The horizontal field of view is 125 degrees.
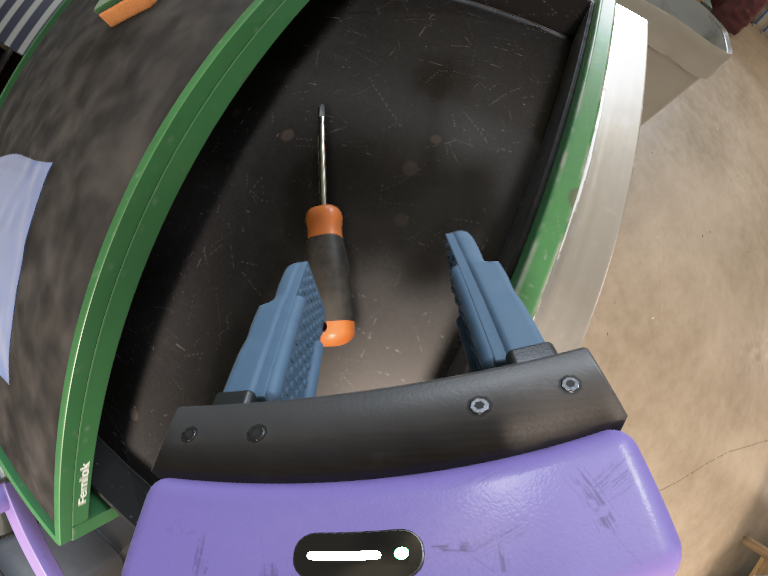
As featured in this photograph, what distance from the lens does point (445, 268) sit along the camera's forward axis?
256 mm

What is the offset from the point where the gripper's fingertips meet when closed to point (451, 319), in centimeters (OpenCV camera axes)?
(5.0, 2.9, 9.9)

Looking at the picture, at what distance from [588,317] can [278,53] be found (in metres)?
0.361

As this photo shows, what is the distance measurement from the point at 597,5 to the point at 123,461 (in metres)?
0.630

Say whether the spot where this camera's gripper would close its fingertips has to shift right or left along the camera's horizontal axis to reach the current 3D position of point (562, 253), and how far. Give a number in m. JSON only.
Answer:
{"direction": "right", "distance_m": 0.098}

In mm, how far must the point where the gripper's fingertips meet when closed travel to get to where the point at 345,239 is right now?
121

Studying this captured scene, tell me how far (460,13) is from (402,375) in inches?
13.95

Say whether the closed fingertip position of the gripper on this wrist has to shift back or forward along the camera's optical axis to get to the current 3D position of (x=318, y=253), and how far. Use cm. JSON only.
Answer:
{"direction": "forward", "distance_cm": 8.5}

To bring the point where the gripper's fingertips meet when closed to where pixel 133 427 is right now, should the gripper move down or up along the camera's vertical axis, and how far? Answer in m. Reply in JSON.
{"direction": "down", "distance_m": 0.145}

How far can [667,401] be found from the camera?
969 mm

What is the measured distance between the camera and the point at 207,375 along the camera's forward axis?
10.52 inches

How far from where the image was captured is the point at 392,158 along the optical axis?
0.885ft

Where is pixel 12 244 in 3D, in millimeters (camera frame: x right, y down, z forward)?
(-334, -39, 188)

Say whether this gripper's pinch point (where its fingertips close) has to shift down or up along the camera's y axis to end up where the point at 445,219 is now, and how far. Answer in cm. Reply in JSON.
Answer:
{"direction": "up", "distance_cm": 4.6}

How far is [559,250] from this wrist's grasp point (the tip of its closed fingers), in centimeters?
10.0

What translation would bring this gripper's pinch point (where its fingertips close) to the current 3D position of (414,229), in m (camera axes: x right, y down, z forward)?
(0.024, -0.038, 0.108)

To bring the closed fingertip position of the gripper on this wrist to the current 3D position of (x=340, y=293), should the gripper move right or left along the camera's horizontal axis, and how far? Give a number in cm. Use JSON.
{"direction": "left", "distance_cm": 2.8}

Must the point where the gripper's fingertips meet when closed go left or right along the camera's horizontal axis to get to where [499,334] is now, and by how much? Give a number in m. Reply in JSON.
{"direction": "right", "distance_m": 0.030}

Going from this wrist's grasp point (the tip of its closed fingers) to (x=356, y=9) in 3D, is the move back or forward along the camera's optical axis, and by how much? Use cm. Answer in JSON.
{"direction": "forward", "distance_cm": 14.0}

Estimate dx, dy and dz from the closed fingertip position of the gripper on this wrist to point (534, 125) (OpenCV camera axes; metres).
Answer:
(0.130, -0.133, 0.107)
